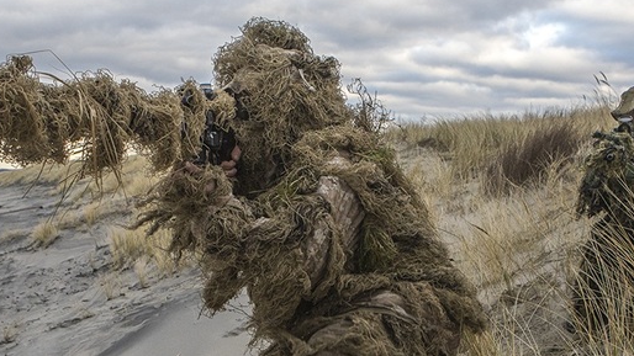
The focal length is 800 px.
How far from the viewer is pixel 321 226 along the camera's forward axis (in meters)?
3.25

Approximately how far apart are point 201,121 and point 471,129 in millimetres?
10195

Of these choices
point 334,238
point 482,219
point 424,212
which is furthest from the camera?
point 482,219

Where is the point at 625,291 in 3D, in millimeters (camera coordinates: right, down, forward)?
(1636, 601, 4191)

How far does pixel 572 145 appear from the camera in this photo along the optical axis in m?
10.0

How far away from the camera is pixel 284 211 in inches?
127

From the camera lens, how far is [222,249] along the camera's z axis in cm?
309

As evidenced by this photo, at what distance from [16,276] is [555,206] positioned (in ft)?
26.3

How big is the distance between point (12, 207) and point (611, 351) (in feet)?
58.9

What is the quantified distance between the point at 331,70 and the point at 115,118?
5.45ft

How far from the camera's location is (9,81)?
8.40 feet

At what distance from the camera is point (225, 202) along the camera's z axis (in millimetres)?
3151

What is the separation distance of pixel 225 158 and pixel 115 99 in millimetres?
1023

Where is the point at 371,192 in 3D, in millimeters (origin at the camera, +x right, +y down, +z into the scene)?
(244, 66, 3541)

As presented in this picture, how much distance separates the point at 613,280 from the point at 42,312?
742 centimetres

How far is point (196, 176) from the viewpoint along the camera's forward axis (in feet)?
10.4

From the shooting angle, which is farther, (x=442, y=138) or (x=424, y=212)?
(x=442, y=138)

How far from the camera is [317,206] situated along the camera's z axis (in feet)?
10.7

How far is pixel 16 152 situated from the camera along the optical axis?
2688mm

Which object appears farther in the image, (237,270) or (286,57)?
(286,57)

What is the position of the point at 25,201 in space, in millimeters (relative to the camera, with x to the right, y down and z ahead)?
(-7416, 598, 20406)

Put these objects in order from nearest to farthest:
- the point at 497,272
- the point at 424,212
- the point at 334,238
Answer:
the point at 334,238 → the point at 424,212 → the point at 497,272
